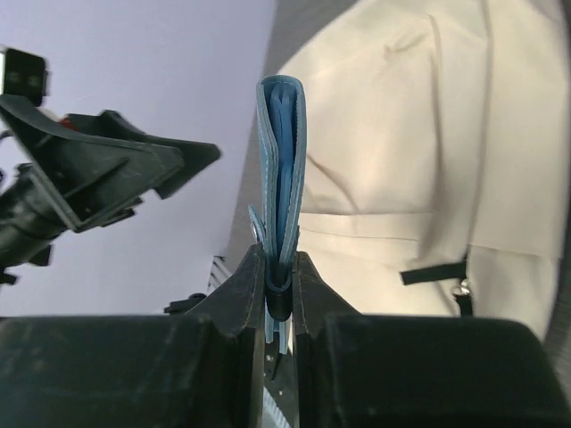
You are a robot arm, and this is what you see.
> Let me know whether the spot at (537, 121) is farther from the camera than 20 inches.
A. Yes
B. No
B
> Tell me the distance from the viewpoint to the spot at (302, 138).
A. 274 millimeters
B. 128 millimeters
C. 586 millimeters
B
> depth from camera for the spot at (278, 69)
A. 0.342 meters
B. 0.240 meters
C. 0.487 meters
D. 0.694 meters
D
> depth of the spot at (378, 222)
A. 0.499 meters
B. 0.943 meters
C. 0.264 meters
C
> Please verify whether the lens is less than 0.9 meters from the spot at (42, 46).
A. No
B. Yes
B
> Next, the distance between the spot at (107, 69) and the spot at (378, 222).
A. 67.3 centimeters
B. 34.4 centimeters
A
